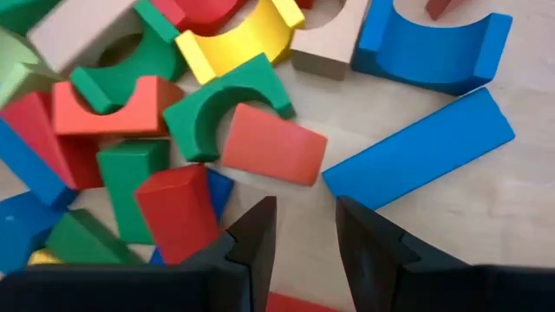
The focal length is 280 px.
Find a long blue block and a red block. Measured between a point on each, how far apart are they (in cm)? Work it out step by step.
Long blue block: pixel (446, 139), depth ≈ 13.7 cm
Red block: pixel (172, 196), depth ≈ 13.3 cm
Gap across the image ≈ 13.5 cm
Depth gap = 13.7 - 13.3 = 0.4 cm
Distance = sqrt(gap across the image^2 + depth gap^2) = sqrt(13.5^2 + 0.4^2) = 13.5 cm
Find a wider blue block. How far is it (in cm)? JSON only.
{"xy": [29, 217], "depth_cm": 16.4}
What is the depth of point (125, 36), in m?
0.172
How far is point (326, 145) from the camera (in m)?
0.160
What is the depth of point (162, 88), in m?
0.147
